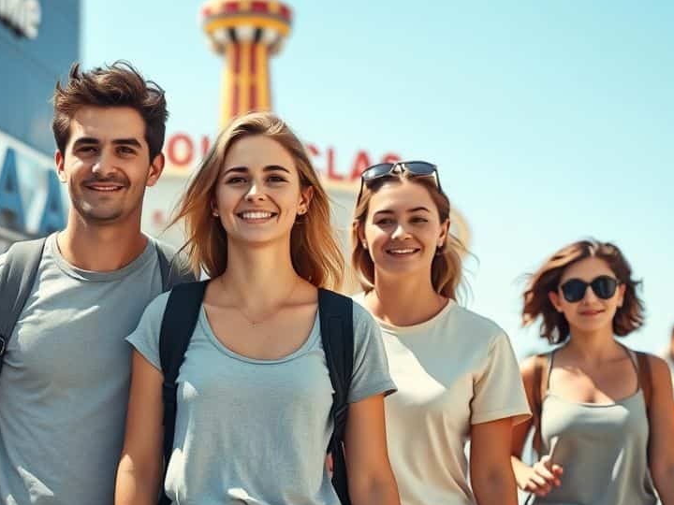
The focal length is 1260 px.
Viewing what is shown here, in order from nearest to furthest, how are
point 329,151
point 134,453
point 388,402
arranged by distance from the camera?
point 134,453 → point 388,402 → point 329,151

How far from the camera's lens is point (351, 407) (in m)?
3.58

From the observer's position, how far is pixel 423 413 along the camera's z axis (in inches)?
167

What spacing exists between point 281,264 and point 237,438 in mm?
610

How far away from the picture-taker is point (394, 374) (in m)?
4.35

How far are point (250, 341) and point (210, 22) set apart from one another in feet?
140

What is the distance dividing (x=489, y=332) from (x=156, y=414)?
1409mm

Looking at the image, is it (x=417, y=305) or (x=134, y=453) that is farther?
(x=417, y=305)

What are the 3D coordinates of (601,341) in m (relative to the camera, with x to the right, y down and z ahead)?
(1.11, 0.38, 5.40)

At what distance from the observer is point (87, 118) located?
394 centimetres

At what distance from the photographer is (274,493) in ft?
11.1

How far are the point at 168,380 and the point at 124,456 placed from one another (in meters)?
0.25

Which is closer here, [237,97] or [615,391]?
[615,391]

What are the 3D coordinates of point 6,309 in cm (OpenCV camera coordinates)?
(-102, 18, 386)

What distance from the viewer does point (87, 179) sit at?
3.90 m

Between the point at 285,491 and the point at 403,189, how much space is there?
1511 millimetres

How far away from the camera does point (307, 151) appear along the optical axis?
3870mm

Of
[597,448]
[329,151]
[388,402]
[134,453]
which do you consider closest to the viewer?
[134,453]

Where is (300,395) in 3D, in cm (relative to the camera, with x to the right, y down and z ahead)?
(-10, 39, 345)

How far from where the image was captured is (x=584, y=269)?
5.42 m

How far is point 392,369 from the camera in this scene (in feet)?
14.3

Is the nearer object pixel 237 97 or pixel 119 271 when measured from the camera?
pixel 119 271

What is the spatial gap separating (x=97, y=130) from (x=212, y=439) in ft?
3.63
